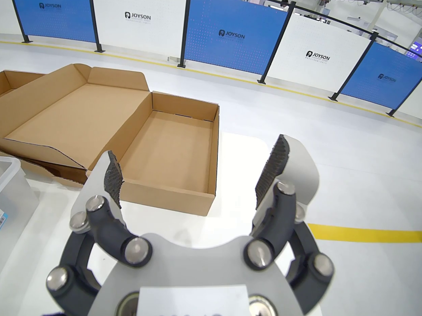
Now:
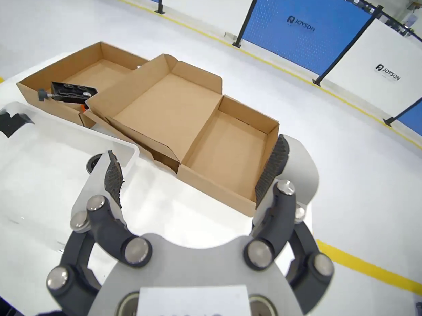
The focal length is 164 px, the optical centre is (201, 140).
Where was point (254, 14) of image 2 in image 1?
[188, 35]
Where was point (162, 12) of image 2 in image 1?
[102, 50]
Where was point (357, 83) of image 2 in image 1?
[295, 73]
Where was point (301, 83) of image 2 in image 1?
[248, 85]
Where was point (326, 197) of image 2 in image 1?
hidden
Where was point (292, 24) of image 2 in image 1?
[224, 36]
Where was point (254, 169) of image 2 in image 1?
[202, 159]
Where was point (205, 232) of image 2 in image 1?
hidden
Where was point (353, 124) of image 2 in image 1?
[305, 107]
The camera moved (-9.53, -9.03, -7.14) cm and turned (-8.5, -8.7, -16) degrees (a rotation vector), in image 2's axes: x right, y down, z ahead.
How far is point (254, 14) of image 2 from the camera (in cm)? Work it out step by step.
In image 1: (188, 35)
Lens distortion: too large to triangulate
Depth by eye ≈ 213.2 cm
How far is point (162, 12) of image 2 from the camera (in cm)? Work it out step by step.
In image 1: (102, 50)
Lens distortion: too large to triangulate
Depth by eye ≈ 256.1 cm
